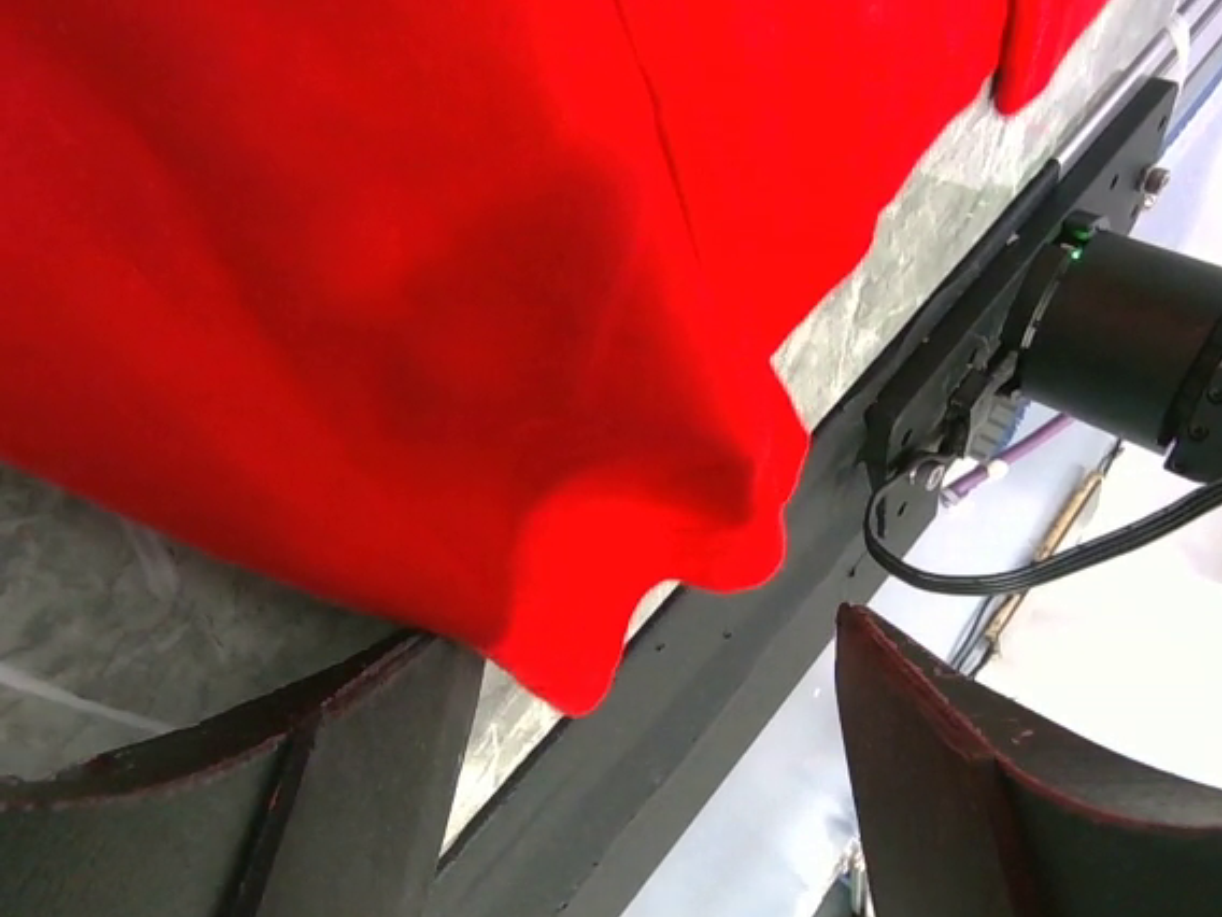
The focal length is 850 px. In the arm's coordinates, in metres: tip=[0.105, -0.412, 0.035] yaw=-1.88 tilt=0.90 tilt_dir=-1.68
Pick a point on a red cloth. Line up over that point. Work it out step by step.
Red cloth: pixel (403, 295)
Where the gripper would land: (597, 583)
Offset right in the image ≈ -0.021 m
Offset up in the image ≈ 0.063 m
Image right, in the arm's axes = (cos(yaw), sin(yaw)) = (cos(-1.88), sin(-1.88)) = (-0.304, -0.953)
Image up, in the arm's axes = (-sin(yaw), cos(yaw)) = (0.953, -0.304)
Move = offset right × image right + offset up × image up = -0.021 × (-0.304, -0.953) + 0.063 × (0.953, -0.304) = (0.066, 0.001) m
Goal = tip + move = (0.105, -0.412) + (0.066, 0.001) = (0.171, -0.411) m
Length of the move = √(0.066² + 0.001²) = 0.066 m
Lined up before moving (within 0.02 m)? 0.066 ≥ 0.02, so no
